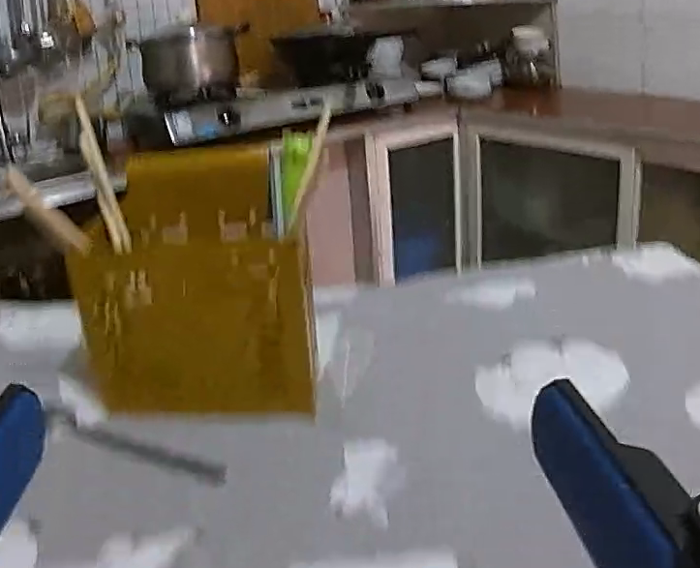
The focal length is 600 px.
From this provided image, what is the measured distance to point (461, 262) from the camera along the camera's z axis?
1.754 meters

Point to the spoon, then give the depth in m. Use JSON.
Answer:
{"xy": [138, 446], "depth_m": 0.362}

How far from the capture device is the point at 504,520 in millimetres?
292

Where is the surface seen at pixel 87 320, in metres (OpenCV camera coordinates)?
(-0.171, 0.027, 0.367)

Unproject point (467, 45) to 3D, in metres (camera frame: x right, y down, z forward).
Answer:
(0.453, -0.872, 2.071)

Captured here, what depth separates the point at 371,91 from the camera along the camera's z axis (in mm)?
1478

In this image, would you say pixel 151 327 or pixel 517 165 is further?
pixel 517 165

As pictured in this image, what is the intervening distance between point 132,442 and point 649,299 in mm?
435

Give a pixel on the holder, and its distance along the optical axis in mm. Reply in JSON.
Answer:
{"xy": [201, 325], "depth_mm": 367}

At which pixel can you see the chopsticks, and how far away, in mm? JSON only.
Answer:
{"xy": [102, 184], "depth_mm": 400}

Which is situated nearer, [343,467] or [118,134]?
[343,467]

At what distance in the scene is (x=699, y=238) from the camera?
1.164 metres

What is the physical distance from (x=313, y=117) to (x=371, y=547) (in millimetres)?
1230

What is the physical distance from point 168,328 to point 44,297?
109.7cm

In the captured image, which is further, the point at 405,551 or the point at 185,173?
the point at 185,173

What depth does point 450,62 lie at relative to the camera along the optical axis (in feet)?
6.532

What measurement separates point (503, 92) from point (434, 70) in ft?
1.016

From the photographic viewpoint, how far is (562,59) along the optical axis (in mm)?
1861

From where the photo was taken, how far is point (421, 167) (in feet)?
5.132

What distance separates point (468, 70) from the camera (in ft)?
6.267
